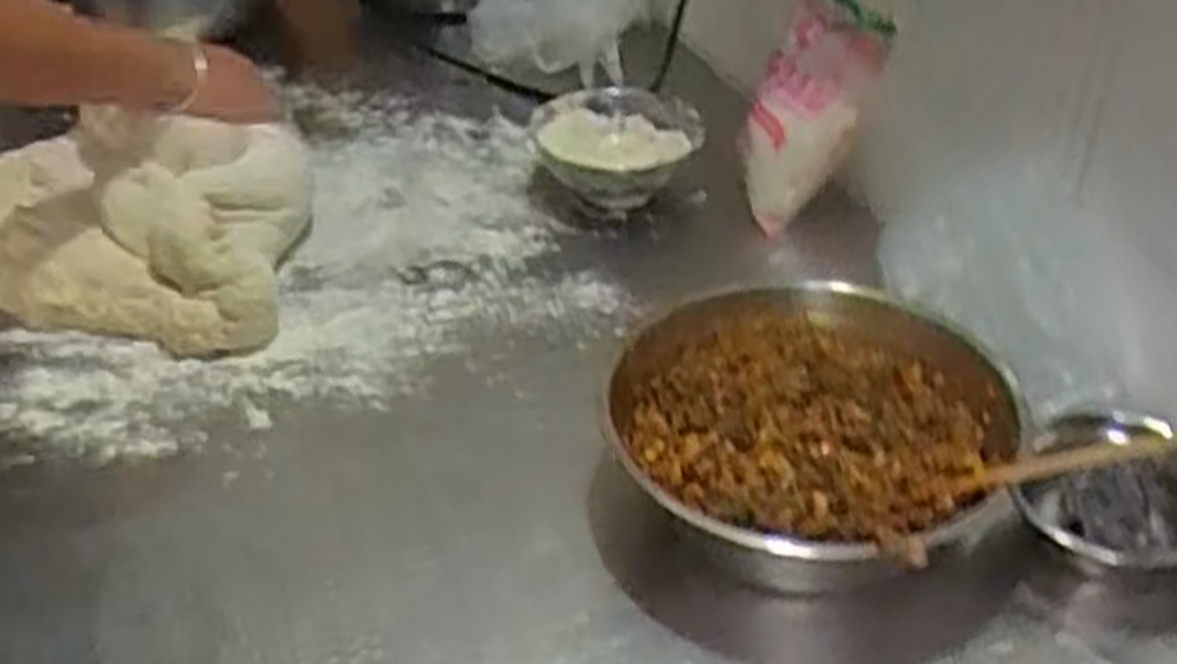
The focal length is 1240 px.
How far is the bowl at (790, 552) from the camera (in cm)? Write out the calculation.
Edge pixels: (603, 433), (1024, 433)
True size ≈ 25.7 cm
Apparent size = 1024 - 603 = 421 px
Depth = focal length × true size / apparent size = 1240 × 25.7 / 421 = 75.7 cm
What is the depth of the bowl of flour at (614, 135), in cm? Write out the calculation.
Edge pixels: (529, 138), (705, 138)
True size ≈ 15.2 cm
Apparent size = 705 - 529 = 176 px
Depth = focal length × true size / apparent size = 1240 × 15.2 / 176 = 107.1 cm
